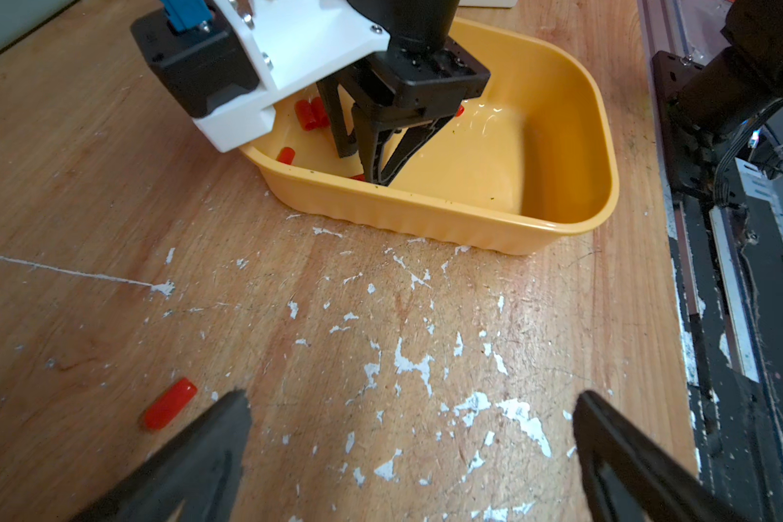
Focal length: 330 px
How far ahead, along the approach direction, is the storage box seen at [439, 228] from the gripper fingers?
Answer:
12.6cm
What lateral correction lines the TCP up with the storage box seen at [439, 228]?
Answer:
right by 2.2cm
